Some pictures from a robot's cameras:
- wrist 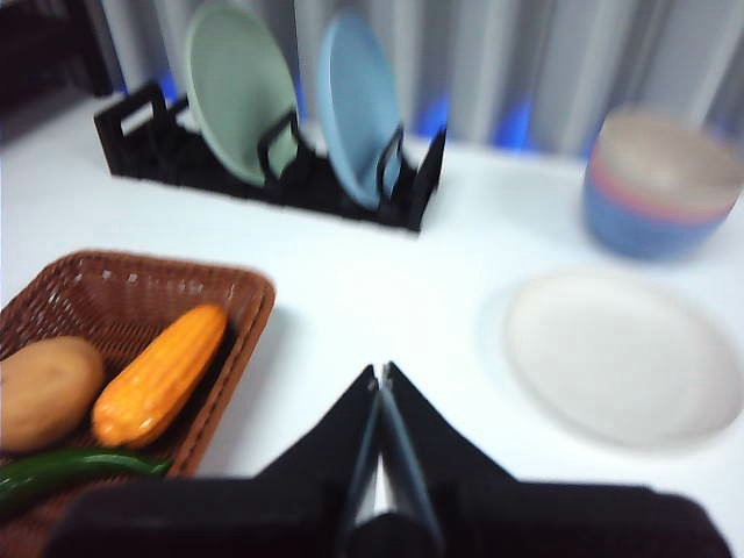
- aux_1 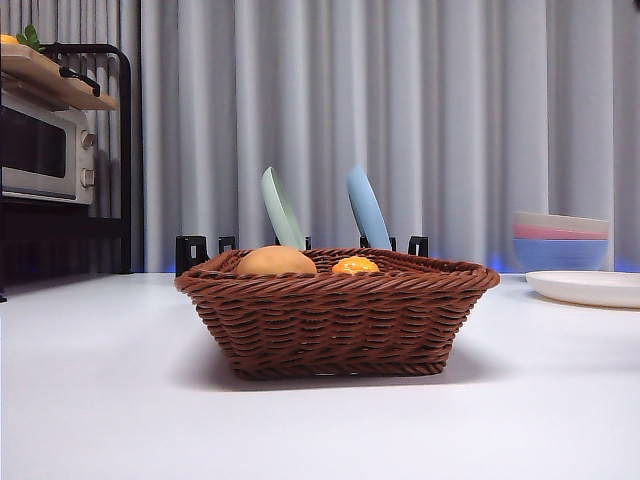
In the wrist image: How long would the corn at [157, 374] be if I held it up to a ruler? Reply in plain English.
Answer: Measured end to end, the corn at [157, 374] is approximately 5.2 inches.
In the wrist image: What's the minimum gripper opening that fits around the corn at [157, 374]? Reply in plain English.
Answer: In reality, the corn at [157, 374] is 1.8 inches wide.
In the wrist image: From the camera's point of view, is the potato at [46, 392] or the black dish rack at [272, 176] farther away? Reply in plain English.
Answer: In terms of distance to the camera, between the black dish rack at [272, 176] and the potato at [46, 392] the larger belongs to the black dish rack.
